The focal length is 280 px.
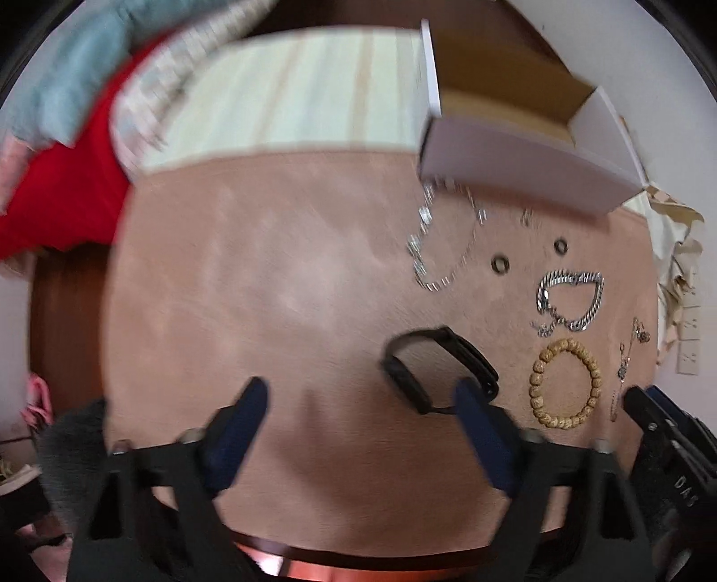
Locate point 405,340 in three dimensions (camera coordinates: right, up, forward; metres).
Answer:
(0.029, -0.023, 0.172)

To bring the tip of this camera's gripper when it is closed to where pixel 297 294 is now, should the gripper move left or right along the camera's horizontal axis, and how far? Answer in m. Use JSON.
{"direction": "left", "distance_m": 0.041}

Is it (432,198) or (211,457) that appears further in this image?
(432,198)

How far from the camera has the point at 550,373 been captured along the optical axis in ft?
0.54

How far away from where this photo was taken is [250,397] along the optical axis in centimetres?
9.3

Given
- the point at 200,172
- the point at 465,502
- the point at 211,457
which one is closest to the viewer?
the point at 211,457

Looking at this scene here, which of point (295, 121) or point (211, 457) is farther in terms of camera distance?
point (295, 121)

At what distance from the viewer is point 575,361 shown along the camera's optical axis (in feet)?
0.54

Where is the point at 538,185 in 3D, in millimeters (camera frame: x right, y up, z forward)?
(137, 92, 165)

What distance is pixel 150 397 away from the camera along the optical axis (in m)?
0.17

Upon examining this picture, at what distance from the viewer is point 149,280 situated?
18.2 cm

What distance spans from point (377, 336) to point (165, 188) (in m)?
0.23

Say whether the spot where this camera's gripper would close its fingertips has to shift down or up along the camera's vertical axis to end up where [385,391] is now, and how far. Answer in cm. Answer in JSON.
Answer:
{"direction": "down", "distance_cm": 2.1}

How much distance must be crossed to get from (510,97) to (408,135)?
0.13m

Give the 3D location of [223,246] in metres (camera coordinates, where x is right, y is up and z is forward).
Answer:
(-0.102, 0.043, 0.184)

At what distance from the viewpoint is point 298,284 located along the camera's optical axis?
179mm

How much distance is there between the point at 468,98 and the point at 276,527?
0.41m

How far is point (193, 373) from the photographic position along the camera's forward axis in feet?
0.57

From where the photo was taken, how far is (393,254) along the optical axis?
17.9 cm

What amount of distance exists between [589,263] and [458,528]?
9.67 inches

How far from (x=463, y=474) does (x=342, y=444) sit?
91 millimetres

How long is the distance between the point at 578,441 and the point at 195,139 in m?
0.45

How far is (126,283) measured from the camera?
0.18 meters

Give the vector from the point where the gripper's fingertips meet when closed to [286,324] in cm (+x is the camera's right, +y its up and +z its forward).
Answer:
(-4.9, 2.1, 4.5)

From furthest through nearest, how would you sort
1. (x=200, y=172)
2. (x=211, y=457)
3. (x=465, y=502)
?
(x=200, y=172), (x=465, y=502), (x=211, y=457)

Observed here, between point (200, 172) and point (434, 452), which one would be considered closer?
point (434, 452)

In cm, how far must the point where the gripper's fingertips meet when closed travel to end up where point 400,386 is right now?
3.8
